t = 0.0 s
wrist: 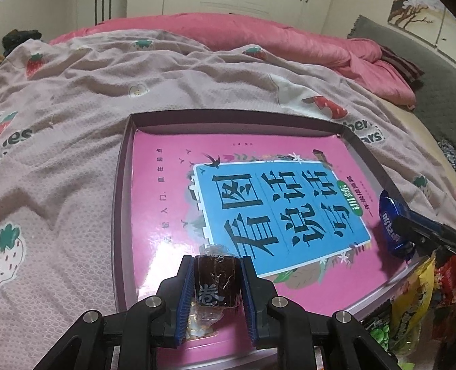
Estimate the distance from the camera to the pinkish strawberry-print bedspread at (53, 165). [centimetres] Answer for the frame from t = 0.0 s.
The range from the camera to the pinkish strawberry-print bedspread at (53, 165) is 15.0 cm.
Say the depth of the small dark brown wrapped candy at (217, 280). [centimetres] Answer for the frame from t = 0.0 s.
Along the camera's viewing axis, the small dark brown wrapped candy at (217, 280) is 10.2 cm out.
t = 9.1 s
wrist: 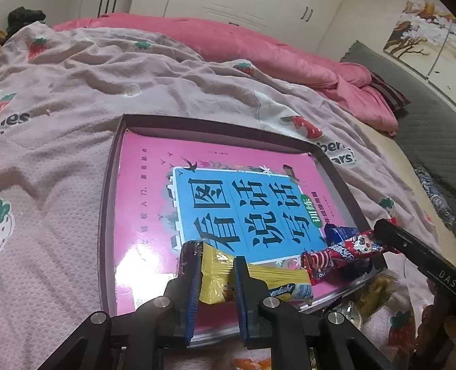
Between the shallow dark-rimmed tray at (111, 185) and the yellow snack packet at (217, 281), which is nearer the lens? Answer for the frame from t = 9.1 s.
Comparing how far the yellow snack packet at (217, 281) and the shallow dark-rimmed tray at (111, 185) are from the camera, the nearer is the yellow snack packet.
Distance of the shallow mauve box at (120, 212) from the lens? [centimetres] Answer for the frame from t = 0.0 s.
The shallow mauve box at (120, 212) is at a depth of 12.7 cm.
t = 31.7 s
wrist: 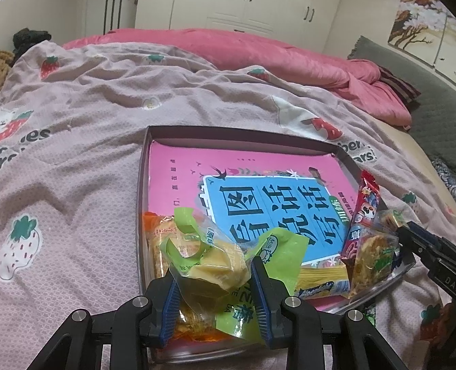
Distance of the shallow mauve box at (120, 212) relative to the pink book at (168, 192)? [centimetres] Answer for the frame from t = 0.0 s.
The shallow mauve box at (120, 212) lies at a distance from the pink book at (168, 192) of about 5.0 cm.
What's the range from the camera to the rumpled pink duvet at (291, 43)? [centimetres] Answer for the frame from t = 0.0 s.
Relative to the camera, the rumpled pink duvet at (291, 43) sits at a depth of 58.2 cm.
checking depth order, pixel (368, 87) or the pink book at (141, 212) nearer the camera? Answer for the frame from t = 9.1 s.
Between pixel (368, 87) and the pink book at (141, 212), the lens is nearest to the pink book at (141, 212).
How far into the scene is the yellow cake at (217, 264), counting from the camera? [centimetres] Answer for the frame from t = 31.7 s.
The distance between the lens and the yellow cake at (217, 264) is 9.8 cm.
